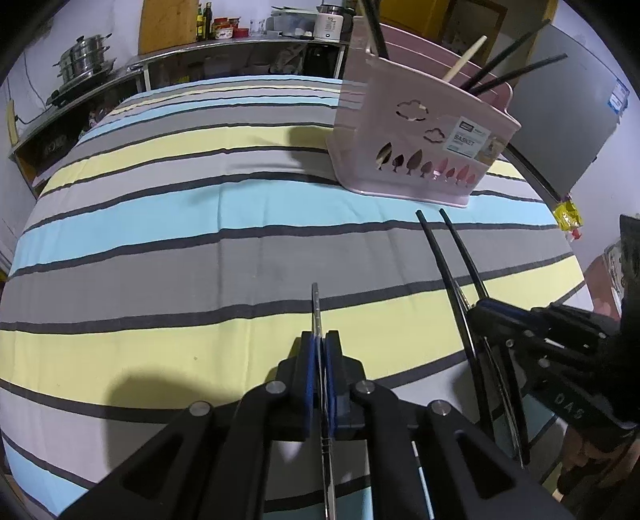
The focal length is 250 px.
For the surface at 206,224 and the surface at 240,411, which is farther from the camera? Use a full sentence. Comparing how far the surface at 206,224 and the surface at 240,411 are from the camera, the farther is the surface at 206,224.
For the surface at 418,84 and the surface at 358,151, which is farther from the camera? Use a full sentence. Comparing how far the surface at 418,84 and the surface at 358,151 are from the camera, the farther is the surface at 358,151.
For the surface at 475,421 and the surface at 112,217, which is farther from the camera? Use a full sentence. Comparing how far the surface at 475,421 and the surface at 112,217 are from the camera, the farther is the surface at 112,217.
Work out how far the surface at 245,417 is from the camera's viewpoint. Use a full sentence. From the viewpoint of this photo, the surface at 245,417 is 6.4 centimeters away.
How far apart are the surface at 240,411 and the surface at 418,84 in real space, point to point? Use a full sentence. distance from the surface at 240,411 to the surface at 418,84 is roughly 18.9 centimeters
